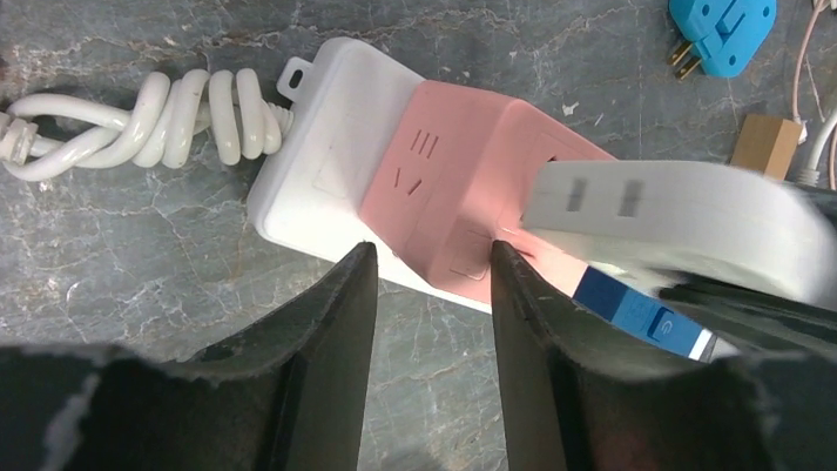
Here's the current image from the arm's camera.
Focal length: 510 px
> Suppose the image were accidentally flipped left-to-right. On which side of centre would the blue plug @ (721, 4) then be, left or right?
Left.
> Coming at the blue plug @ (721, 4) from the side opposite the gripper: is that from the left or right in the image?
Right.
